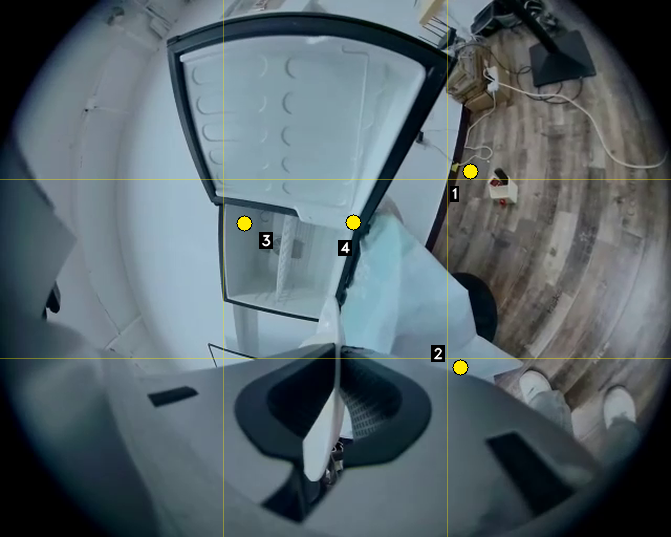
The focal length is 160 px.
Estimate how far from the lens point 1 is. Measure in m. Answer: Its depth is about 0.786 meters.
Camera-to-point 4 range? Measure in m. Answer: About 0.352 meters.
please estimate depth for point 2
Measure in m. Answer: 0.228 meters or so.
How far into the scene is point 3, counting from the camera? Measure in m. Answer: The camera is 0.539 meters from point 3.
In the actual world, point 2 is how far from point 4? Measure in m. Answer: My estimate is 0.378 meters.
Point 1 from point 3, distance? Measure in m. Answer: Close to 1.362 meters.
